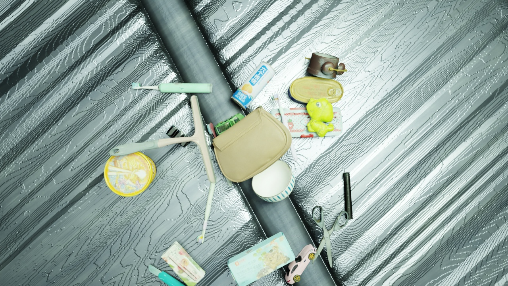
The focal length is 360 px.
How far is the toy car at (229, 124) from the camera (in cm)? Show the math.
Opposite edges: (215, 132), (242, 114)
Actual span ≈ 9.0 cm
Span in pixels = √((242 - 215)² + (132 - 114)²) = 32 px
Depth = focal length · actual span / span in pixels = 360 · 9.0 / 32 = 101.2 cm
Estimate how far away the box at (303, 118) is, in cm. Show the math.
Opposite edges: (270, 113), (341, 113)
Actual span ≈ 19.8 cm
Span in pixels = 341 - 270 = 71 px
Depth = focal length · actual span / span in pixels = 360 · 19.8 / 71 = 100.4 cm
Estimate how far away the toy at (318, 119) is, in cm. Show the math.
Opposite edges: (322, 97), (322, 137)
Actual span ≈ 10.5 cm
Span in pixels = 137 - 97 = 40 px
Depth = focal length · actual span / span in pixels = 360 · 10.5 / 40 = 94.5 cm
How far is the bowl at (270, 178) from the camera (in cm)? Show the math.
Opposite edges: (255, 193), (291, 169)
Actual span ≈ 11.6 cm
Span in pixels = √((291 - 255)² + (193 - 169)²) = 43 px
Depth = focal length · actual span / span in pixels = 360 · 11.6 / 43 = 97.1 cm
